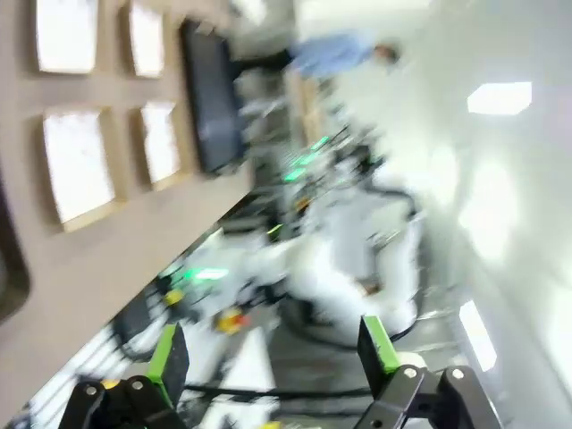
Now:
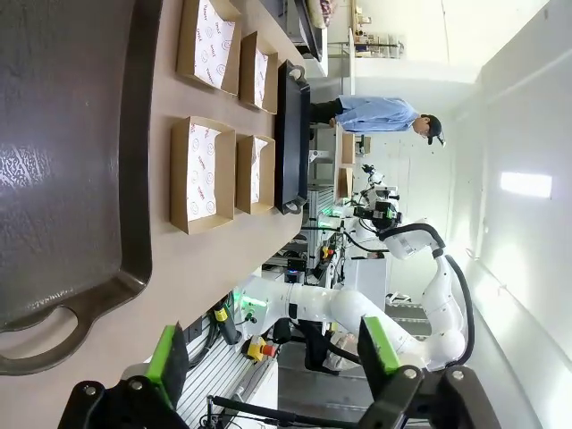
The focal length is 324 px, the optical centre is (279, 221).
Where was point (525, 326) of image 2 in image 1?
[515, 251]
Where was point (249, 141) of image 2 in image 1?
[141, 114]
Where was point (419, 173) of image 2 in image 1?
[385, 110]
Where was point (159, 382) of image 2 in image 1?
on the gripper
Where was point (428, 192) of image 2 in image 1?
[397, 127]
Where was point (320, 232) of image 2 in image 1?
[286, 187]
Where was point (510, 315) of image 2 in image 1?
[499, 242]
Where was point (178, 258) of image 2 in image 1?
[73, 258]
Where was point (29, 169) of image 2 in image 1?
out of view
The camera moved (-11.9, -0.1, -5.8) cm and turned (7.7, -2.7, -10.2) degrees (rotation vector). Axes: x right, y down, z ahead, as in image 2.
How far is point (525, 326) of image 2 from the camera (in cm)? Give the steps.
In image 1: (515, 251)
Lens distortion: too large to triangulate
Estimated depth ≈ 224.0 cm
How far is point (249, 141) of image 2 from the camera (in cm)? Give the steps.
In image 1: (141, 114)
Lens distortion: too large to triangulate
Estimated depth ≈ 56.2 cm
